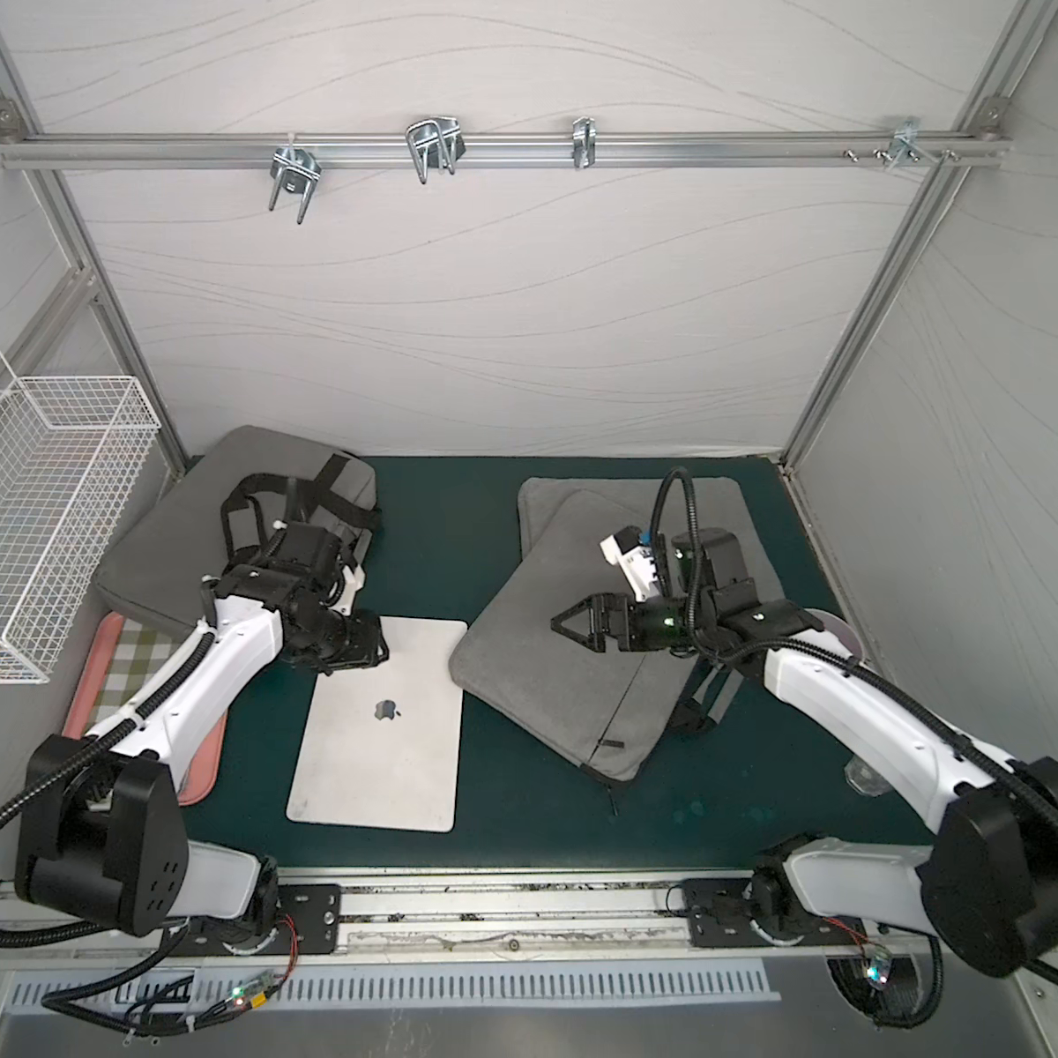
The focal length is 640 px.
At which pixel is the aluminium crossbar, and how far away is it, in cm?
(13, 148), 77.9 cm
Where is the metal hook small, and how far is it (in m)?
(583, 149), 0.797 m
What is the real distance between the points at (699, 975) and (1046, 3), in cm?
114.8
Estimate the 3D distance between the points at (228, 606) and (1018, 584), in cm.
90.2
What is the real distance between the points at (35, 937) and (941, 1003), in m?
0.88
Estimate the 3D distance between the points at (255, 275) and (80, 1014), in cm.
93.6
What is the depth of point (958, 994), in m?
0.70
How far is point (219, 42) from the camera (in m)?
0.75
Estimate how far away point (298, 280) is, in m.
0.98
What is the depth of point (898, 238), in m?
0.93
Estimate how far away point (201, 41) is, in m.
0.75
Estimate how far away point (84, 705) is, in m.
0.92
